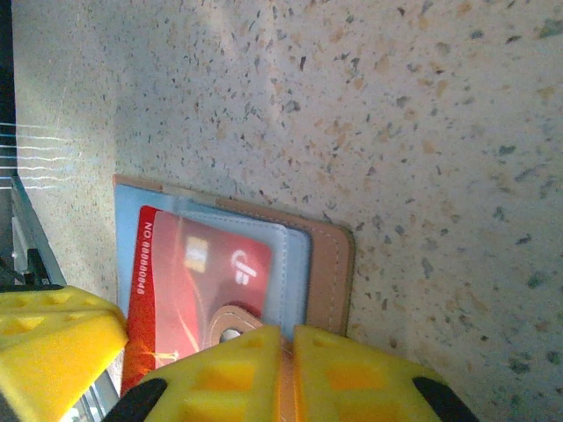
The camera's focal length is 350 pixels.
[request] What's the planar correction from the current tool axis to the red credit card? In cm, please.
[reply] 3.3 centimetres to the left and 0.1 centimetres up
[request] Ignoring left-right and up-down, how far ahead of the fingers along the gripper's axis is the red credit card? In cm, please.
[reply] 3.3 centimetres
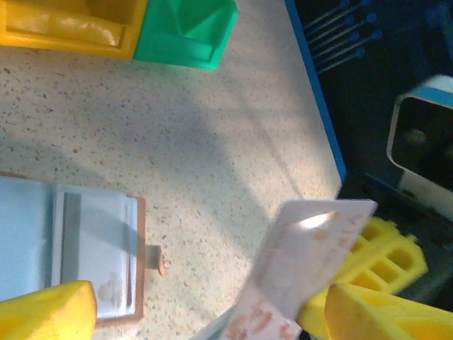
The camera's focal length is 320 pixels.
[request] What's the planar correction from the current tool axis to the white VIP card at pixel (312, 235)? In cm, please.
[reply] 3.5 centimetres to the right and 0.9 centimetres up
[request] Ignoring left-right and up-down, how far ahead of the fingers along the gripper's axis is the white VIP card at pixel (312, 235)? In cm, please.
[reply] 2.0 centimetres
